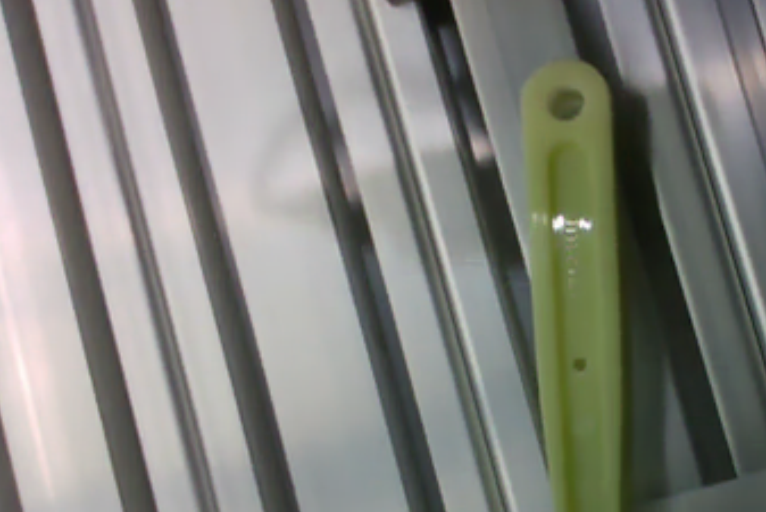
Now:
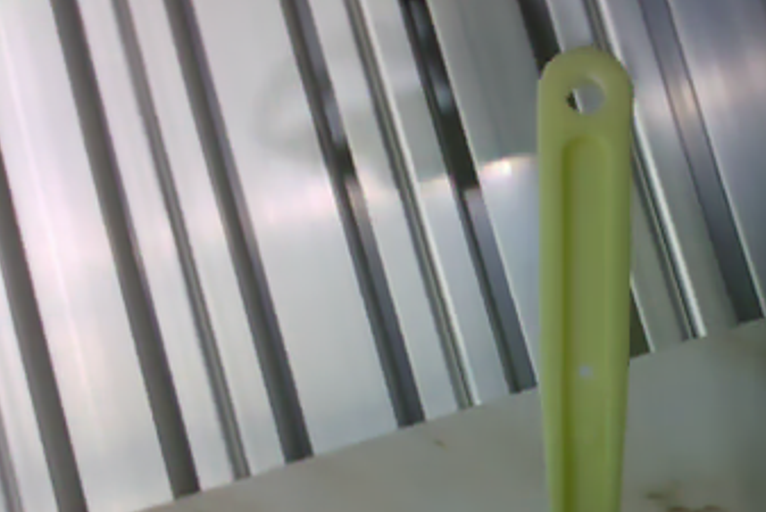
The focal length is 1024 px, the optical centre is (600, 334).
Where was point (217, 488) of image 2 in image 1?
out of view
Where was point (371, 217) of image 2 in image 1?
[391, 301]
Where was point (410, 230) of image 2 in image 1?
[439, 321]
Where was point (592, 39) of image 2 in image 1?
[665, 77]
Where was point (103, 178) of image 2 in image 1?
[71, 247]
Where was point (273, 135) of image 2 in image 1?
[274, 199]
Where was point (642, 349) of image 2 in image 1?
[724, 471]
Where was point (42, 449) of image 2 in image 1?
out of view
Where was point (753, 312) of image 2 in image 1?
out of view
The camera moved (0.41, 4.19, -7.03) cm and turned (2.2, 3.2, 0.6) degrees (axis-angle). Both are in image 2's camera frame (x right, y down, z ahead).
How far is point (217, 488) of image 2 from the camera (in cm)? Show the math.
Match in image 1: out of view, so can't triangulate
Depth ≈ 34.6 cm
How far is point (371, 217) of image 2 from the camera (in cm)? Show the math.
Match in image 1: (391, 301)
Lens distortion: small
Corrected for the turn = (391, 301) rotated by (-2.2, -3.2, -0.6) degrees = (331, 343)
Parallax in y = 343 - 217 = 126 px
Pixels from centre = 343 - 334 = 9 px
Depth = (focal length · move down - pixels from centre · move ahead) / parallax = (1024 · 4.19 - 9 · (-7.03)) / 126 = (4290.56 - (-63.27)) / 126 = 4353.83 / 126 = 34.6 cm
